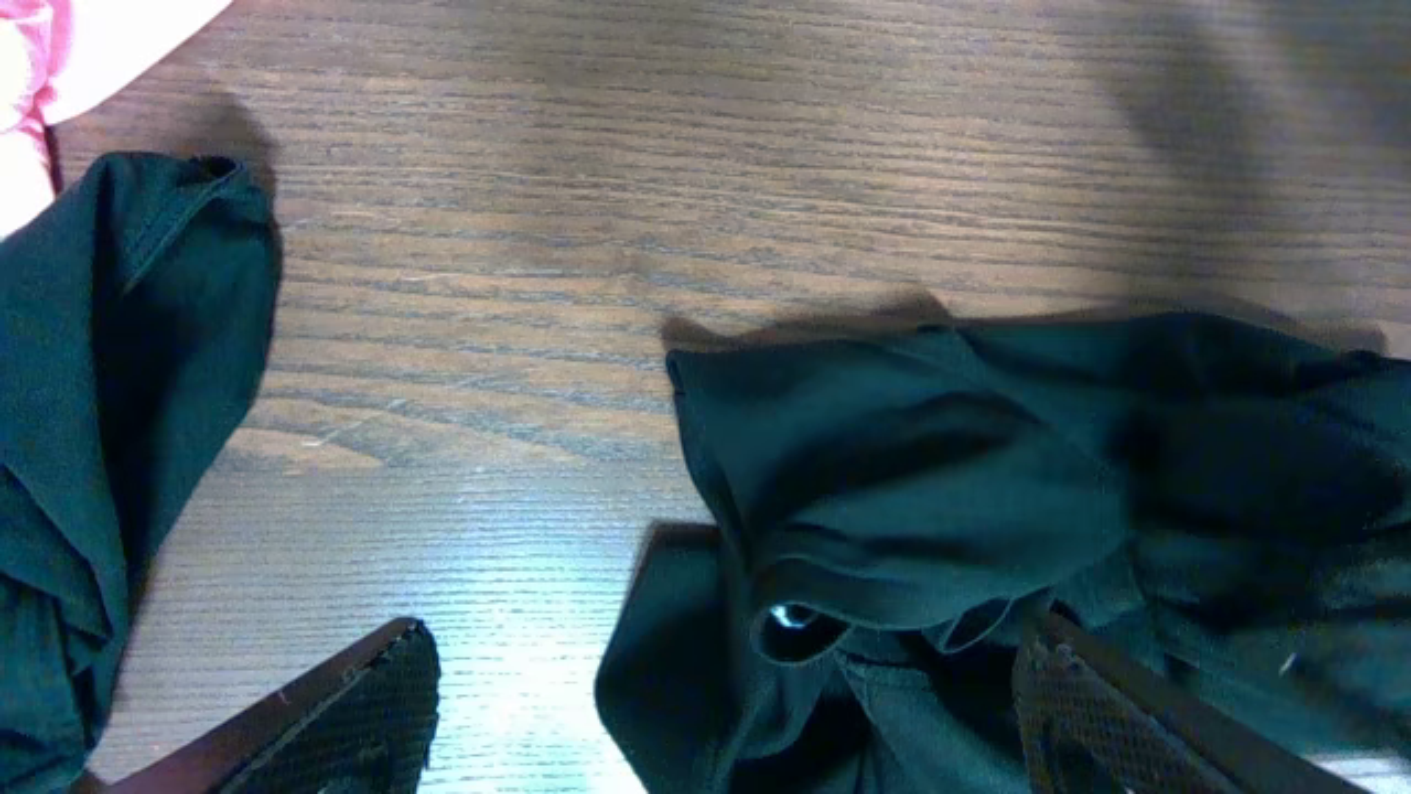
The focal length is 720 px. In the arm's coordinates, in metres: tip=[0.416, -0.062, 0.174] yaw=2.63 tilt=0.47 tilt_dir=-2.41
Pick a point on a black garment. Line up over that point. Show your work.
Black garment: pixel (1134, 475)
Where the gripper would land: (631, 479)
Error right in the picture ~ 0.186 m
Error up in the picture ~ 0.004 m
Picture right, in the arm's axes = (cos(yaw), sin(yaw)) = (cos(2.63), sin(2.63)) = (-0.872, 0.490)
Picture up, in the arm's axes = (-sin(yaw), cos(yaw)) = (-0.490, -0.872)
Move = error right * picture right + error up * picture up = 0.186 * (-0.872, 0.490) + 0.004 * (-0.490, -0.872) = (-0.164, 0.088) m
Target = tip + move = (0.416, -0.062) + (-0.164, 0.088) = (0.252, 0.026) m
Length of the move = sqrt((-0.164)**2 + 0.088**2) = 0.186 m
Already lined up (within 0.02 m)? 0.186 >= 0.02, so no
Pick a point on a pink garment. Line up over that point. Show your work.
Pink garment: pixel (80, 45)
Where the gripper would land: (631, 479)
Error right in the picture ~ -0.182 m
Error up in the picture ~ 0.147 m
Picture right, in the arm's axes = (cos(yaw), sin(yaw)) = (cos(2.63), sin(2.63)) = (-0.872, 0.490)
Picture up, in the arm's axes = (-sin(yaw), cos(yaw)) = (-0.490, -0.872)
Move = error right * picture right + error up * picture up = -0.182 * (-0.872, 0.490) + 0.147 * (-0.490, -0.872) = (0.087, -0.217) m
Target = tip + move = (0.416, -0.062) + (0.087, -0.217) = (0.503, -0.279) m
Length of the move = sqrt(0.087**2 + (-0.217)**2) = 0.234 m
Already lined up (within 0.02 m)? 0.234 >= 0.02, so no
